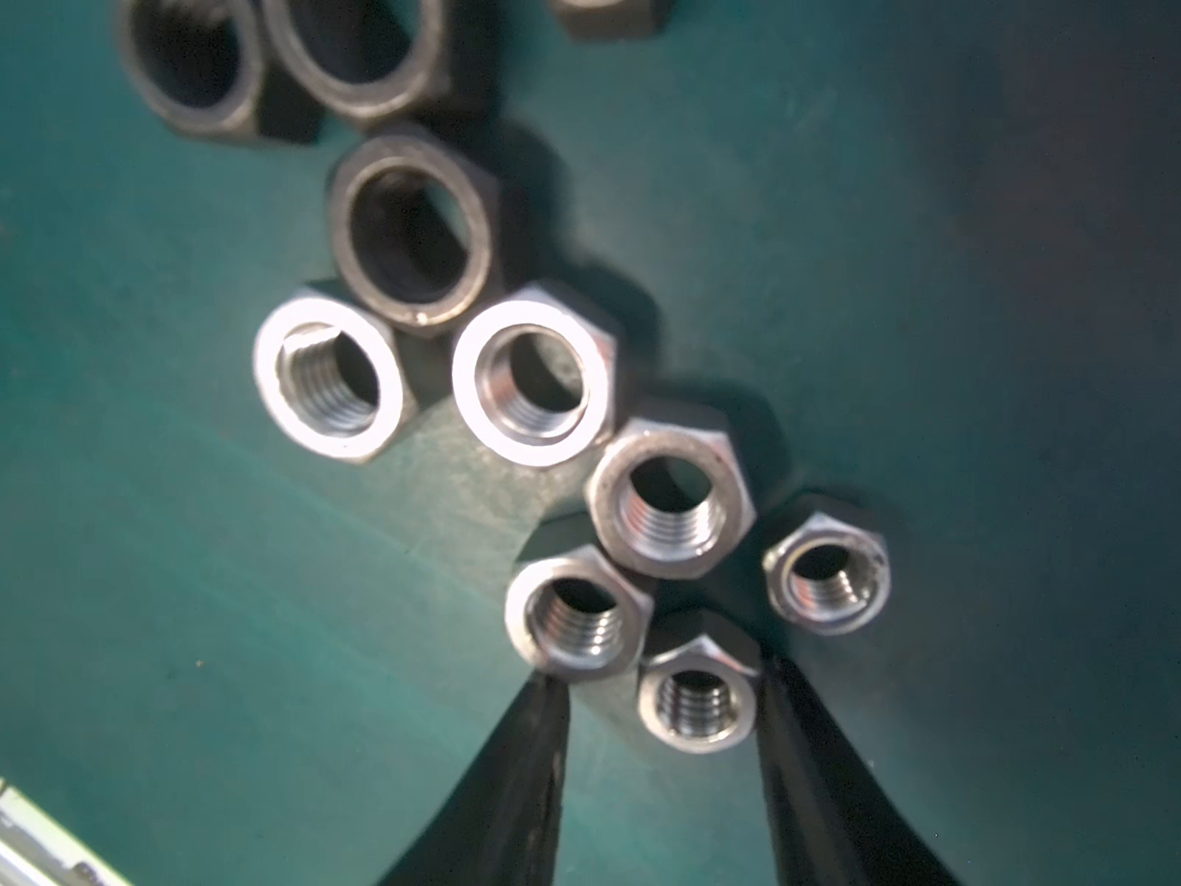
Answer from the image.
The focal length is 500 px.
Question: For someone standing in front of the camera and facing it, is the black nut at 208,78 to their right or left?
Answer: right

Question: Suppose two grippers wait at opposite side edges of the image. Which one, left or right, has the longer reach to the black nut at 208,78?
Answer: right

